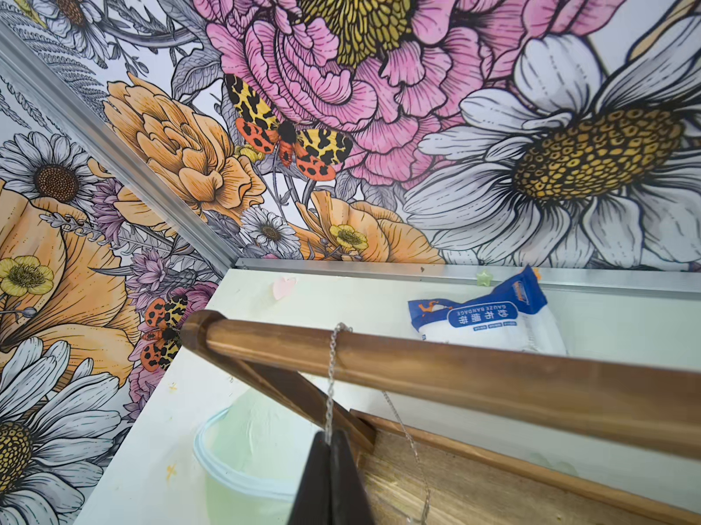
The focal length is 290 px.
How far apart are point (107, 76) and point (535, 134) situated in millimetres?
506

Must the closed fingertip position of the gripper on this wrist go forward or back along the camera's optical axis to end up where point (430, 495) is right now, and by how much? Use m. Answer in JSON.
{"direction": "forward", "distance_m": 0.177}

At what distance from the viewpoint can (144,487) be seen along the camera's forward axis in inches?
15.57

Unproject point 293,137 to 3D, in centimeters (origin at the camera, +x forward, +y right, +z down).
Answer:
(34.9, -6.9, -13.7)

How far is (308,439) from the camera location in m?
0.35

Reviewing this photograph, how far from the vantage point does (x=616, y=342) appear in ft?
0.96

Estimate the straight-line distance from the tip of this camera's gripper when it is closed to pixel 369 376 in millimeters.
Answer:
23

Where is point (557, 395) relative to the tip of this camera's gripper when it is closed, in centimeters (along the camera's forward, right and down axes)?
(-1.7, 5.7, -2.4)

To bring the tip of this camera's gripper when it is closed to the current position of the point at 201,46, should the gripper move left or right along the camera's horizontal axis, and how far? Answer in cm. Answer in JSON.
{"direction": "left", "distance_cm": 14.8}

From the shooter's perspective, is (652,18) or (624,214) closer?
(652,18)

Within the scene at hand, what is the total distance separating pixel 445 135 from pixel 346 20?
0.12 m

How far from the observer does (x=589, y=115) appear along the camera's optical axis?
9.36 inches

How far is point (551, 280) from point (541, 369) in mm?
327

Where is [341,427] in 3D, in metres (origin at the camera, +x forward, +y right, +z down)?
(0.262, -0.010, 0.140)

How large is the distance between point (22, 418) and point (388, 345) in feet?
2.06

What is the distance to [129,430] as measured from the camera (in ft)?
1.72

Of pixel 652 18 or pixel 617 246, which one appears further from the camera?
pixel 617 246

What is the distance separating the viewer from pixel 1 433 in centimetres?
38.3

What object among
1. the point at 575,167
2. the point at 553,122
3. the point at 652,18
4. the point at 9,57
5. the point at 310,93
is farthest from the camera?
the point at 9,57

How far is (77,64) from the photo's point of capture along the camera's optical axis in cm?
37.7

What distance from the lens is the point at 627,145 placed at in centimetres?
24.4

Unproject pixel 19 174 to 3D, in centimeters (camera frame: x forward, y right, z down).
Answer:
(40.2, -49.0, -12.2)

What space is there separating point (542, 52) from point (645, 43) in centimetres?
5.3

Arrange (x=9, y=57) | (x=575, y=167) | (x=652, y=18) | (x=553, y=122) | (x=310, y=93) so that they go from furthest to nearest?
(x=9, y=57), (x=310, y=93), (x=575, y=167), (x=553, y=122), (x=652, y=18)

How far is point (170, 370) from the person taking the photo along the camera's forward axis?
20.64 inches

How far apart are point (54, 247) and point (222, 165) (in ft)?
0.99

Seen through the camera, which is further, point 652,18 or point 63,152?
point 63,152
